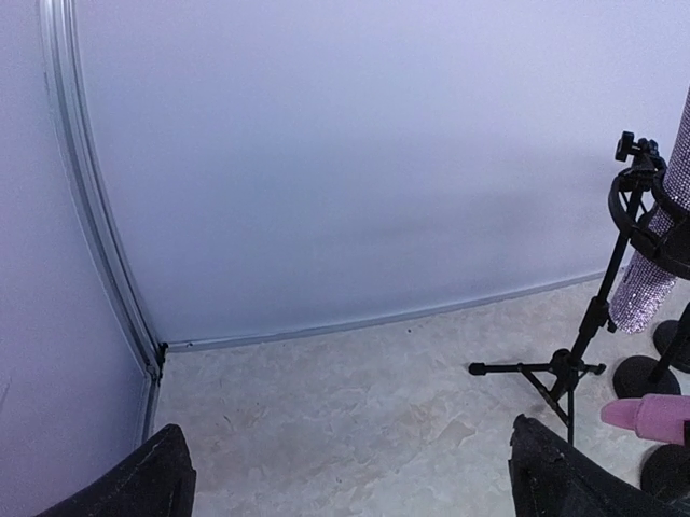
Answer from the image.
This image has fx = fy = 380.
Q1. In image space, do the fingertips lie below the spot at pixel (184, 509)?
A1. No

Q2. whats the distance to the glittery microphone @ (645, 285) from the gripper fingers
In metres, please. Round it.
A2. 0.23 m

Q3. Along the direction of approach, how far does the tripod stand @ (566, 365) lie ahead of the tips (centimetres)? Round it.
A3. 19 cm

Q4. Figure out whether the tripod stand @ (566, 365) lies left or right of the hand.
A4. Right

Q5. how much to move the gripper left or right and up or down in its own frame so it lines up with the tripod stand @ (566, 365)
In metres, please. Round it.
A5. 0.23 m right and 0.16 m down

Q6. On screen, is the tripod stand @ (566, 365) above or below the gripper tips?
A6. Above

